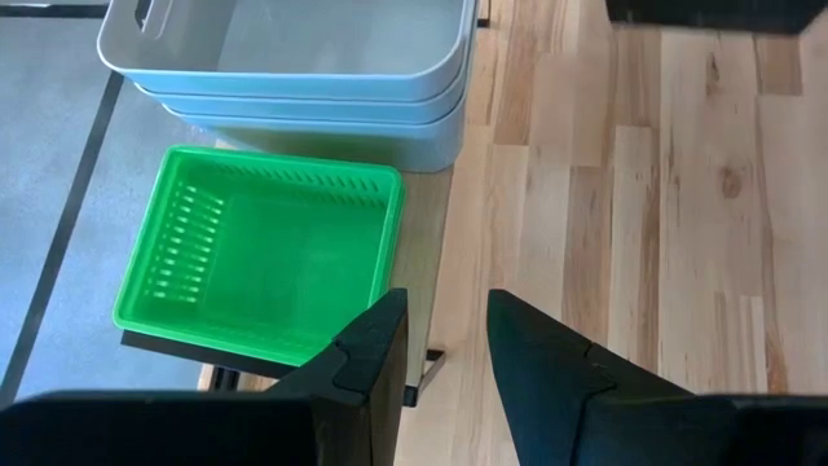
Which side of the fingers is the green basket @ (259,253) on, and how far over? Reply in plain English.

The off-center distance of the green basket @ (259,253) from the gripper centerline is 12.5 cm to the left.

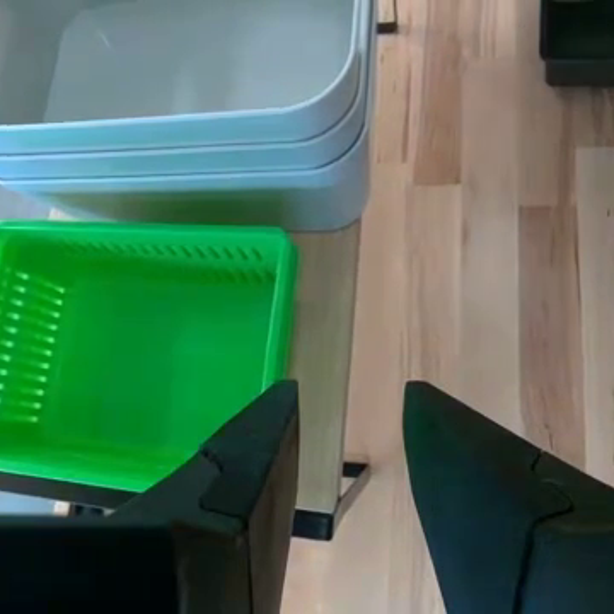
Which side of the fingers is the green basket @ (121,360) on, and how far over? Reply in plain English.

The off-center distance of the green basket @ (121,360) from the gripper centerline is 11.5 cm to the left.

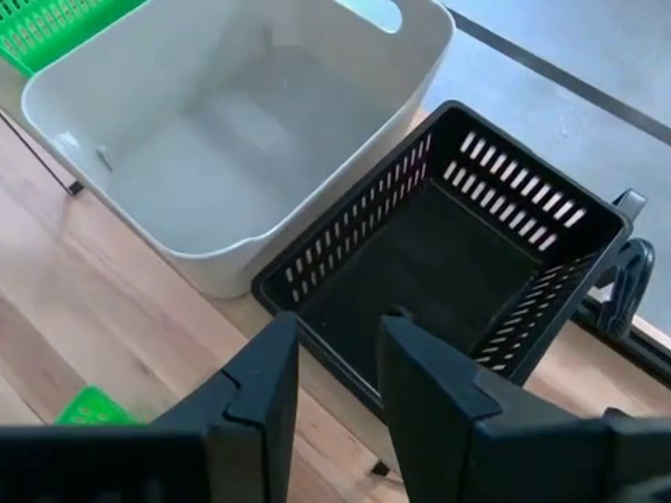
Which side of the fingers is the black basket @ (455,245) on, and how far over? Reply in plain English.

The off-center distance of the black basket @ (455,245) from the gripper centerline is 8.2 cm to the right.

